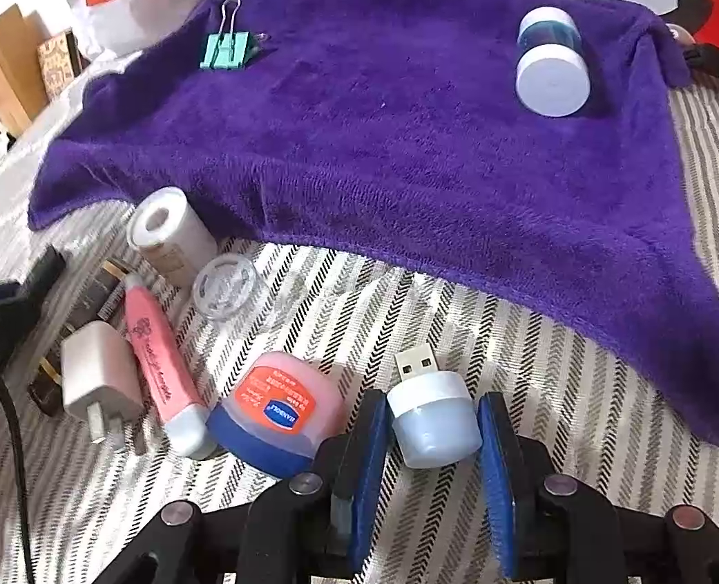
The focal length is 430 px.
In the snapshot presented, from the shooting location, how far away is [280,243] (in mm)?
172

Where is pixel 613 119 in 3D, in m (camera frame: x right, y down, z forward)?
(0.127, -0.091, 0.177)

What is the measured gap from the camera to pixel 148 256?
15.2cm

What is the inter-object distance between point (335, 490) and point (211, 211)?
0.426 ft

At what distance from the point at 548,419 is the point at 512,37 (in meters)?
0.23

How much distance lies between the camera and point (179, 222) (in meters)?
0.15

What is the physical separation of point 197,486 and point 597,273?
14.5 cm

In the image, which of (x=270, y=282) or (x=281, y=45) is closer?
(x=270, y=282)

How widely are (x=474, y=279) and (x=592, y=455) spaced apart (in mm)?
70

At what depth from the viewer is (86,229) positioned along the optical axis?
21.2 cm

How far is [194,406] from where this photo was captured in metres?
0.13

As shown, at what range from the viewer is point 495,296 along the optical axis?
0.14 m

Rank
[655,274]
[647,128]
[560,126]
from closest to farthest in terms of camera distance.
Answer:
[655,274] → [647,128] → [560,126]

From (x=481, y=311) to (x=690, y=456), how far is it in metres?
0.09

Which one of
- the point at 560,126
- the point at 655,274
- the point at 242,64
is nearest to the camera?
the point at 655,274

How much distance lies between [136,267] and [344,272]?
10.6 cm

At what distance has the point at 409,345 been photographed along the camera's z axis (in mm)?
140

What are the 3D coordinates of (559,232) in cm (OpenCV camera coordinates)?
(5.6, -1.7, 10.9)

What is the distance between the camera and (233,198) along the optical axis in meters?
0.16

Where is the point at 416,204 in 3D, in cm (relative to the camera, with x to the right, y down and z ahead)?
(1.6, -2.6, 12.4)

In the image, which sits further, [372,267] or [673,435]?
[372,267]

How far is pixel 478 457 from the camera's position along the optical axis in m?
0.12

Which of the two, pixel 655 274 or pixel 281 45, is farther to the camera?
pixel 281 45
